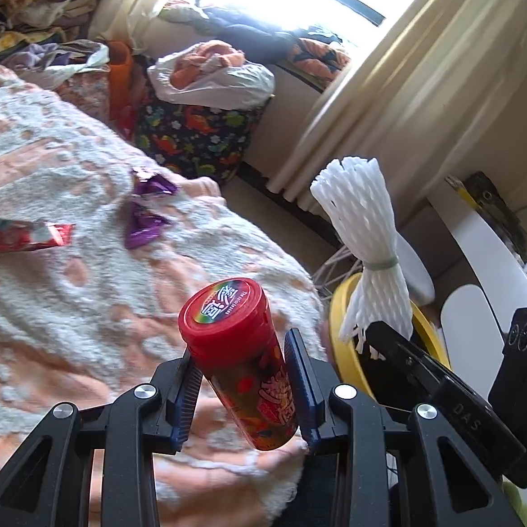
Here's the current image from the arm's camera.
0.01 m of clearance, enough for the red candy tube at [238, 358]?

Nope.

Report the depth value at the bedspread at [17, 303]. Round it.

Maybe 14 cm.

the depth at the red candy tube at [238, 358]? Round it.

It's roughly 9 cm from the lens.

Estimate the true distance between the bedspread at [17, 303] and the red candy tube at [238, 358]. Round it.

approx 15 cm

